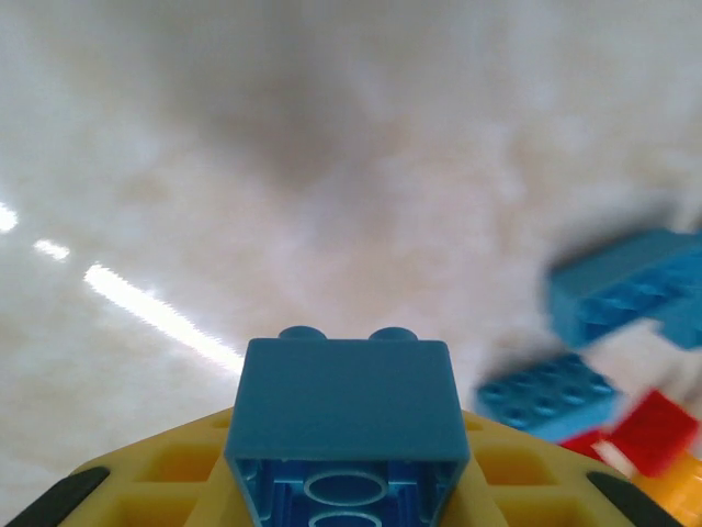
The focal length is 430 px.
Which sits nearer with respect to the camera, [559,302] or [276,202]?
[276,202]

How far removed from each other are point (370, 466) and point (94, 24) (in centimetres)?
11.6

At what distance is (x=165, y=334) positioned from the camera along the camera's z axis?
0.493 ft

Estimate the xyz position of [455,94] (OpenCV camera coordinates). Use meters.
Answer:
(0.037, -0.056, 0.141)

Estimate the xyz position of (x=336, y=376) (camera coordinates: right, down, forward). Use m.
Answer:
(-0.001, 0.016, 0.065)

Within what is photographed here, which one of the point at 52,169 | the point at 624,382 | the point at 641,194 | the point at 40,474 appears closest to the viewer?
the point at 52,169

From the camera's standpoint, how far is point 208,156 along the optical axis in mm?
126

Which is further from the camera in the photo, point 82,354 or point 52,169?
point 82,354

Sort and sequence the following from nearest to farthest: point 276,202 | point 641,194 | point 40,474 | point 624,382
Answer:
1. point 276,202
2. point 40,474
3. point 641,194
4. point 624,382

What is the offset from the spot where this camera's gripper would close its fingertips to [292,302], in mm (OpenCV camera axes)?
(-20, -21, 67)

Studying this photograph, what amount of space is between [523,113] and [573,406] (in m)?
0.14

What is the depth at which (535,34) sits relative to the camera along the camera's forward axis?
0.456 feet

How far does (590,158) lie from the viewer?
17.1 cm

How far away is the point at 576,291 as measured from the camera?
178 millimetres

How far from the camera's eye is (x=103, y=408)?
157 millimetres

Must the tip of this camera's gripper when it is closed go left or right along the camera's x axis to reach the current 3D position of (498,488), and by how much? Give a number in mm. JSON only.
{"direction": "right", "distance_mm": 21}

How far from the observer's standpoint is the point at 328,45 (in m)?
0.12

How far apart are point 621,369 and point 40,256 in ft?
0.97

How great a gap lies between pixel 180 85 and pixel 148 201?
35 millimetres

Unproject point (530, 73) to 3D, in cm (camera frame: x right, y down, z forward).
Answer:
(6.3, -6.6, 14.5)

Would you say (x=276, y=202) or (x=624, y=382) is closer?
(x=276, y=202)

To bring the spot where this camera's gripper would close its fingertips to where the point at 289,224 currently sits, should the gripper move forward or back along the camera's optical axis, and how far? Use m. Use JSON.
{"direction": "forward", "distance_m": 0.051}

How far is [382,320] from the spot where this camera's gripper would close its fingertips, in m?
0.09

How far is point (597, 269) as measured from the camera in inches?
7.29

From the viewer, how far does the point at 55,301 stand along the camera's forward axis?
132mm

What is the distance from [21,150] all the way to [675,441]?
35.0 centimetres

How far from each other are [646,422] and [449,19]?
0.28 m
